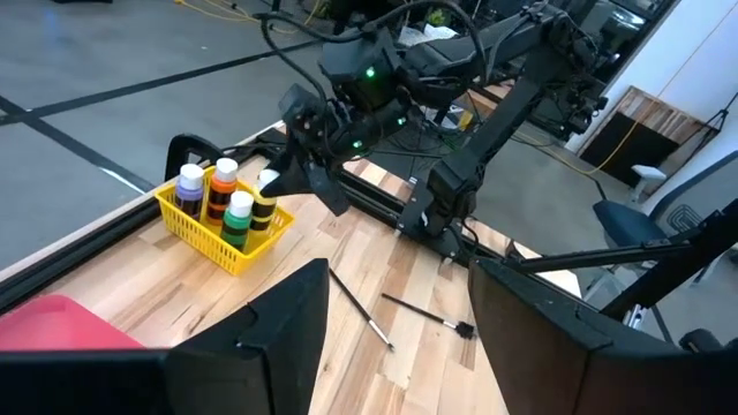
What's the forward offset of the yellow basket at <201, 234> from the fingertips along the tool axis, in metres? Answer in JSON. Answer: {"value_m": 0.333}
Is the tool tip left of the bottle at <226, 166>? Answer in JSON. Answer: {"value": false}
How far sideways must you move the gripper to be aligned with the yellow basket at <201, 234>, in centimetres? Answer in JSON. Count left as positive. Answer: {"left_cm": 22.6}
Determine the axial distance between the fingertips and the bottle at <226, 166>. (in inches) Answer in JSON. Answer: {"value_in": 15.3}
